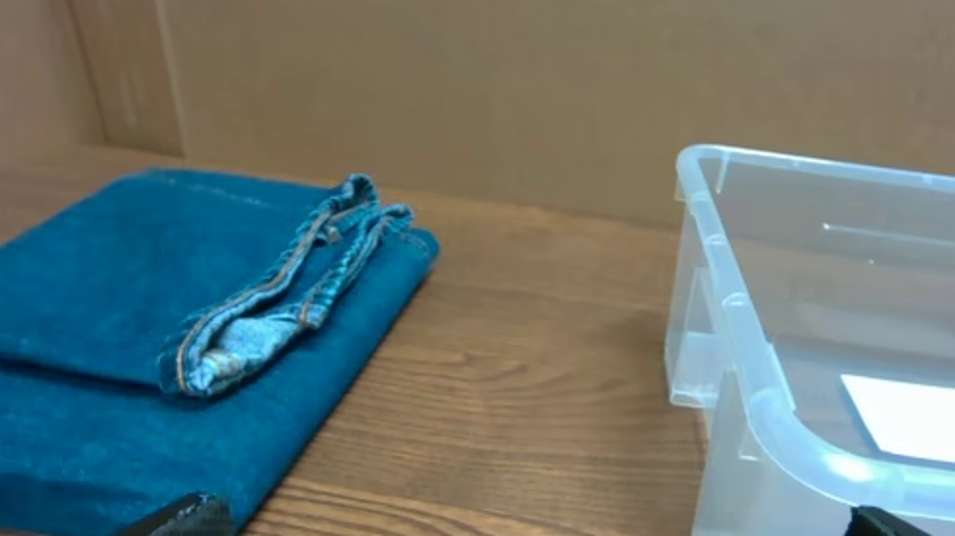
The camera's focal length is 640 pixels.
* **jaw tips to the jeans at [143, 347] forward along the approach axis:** 18.6 centimeters
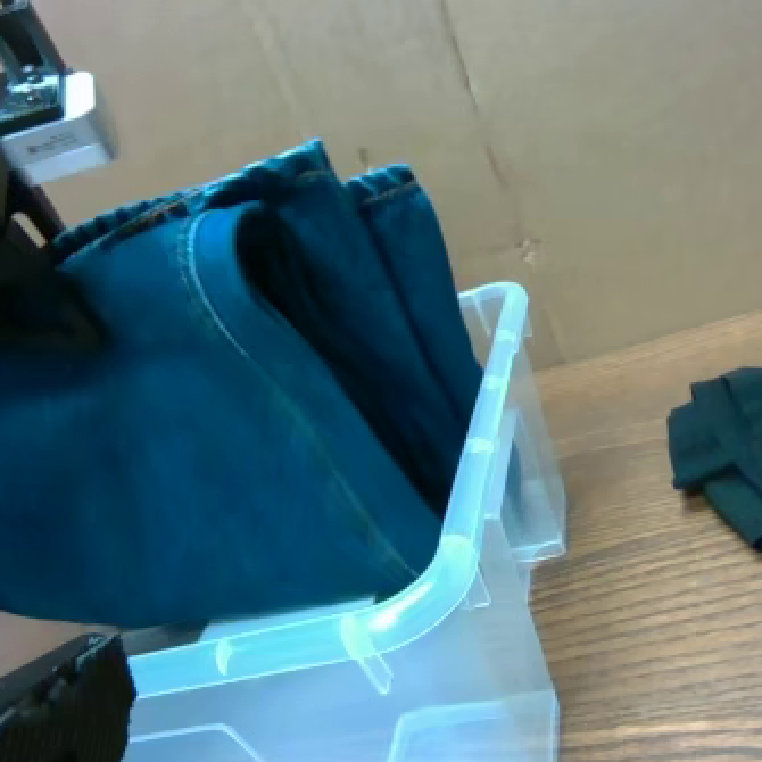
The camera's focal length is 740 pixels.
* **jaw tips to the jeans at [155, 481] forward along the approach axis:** 21.4 centimeters
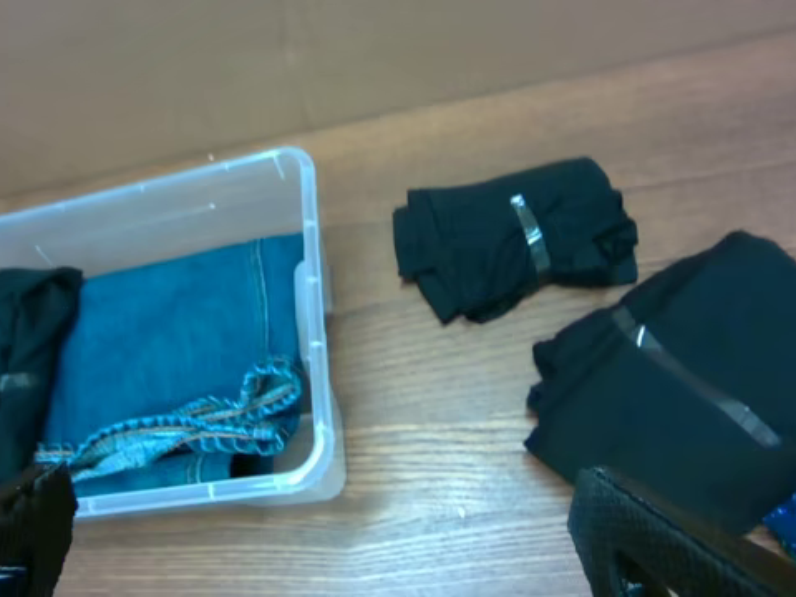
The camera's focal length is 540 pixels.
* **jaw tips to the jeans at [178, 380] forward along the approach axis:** 31.1 centimeters
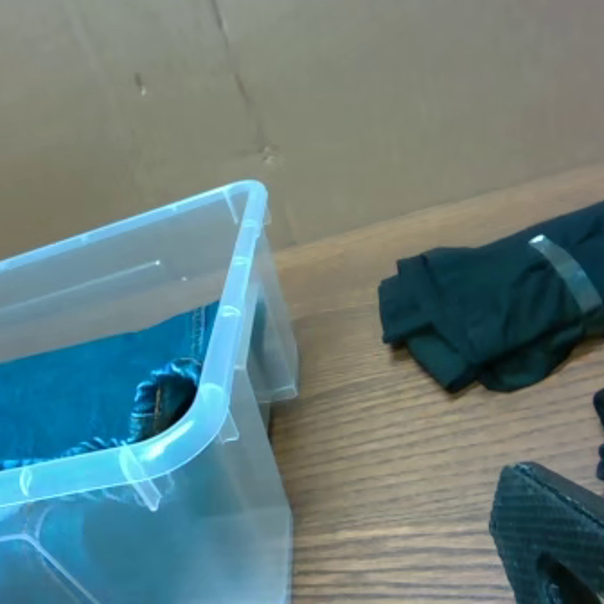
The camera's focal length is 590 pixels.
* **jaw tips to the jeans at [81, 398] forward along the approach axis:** 25.4 centimeters
